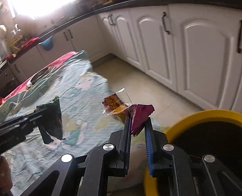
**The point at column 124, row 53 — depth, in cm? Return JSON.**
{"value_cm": 138.7}

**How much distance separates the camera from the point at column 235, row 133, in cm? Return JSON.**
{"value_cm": 22.1}

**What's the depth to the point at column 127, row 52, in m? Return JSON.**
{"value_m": 1.289}

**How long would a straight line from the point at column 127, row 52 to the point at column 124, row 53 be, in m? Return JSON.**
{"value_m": 0.104}

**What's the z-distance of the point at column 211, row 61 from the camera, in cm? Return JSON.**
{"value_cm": 48.2}

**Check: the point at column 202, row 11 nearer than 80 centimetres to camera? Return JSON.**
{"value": true}

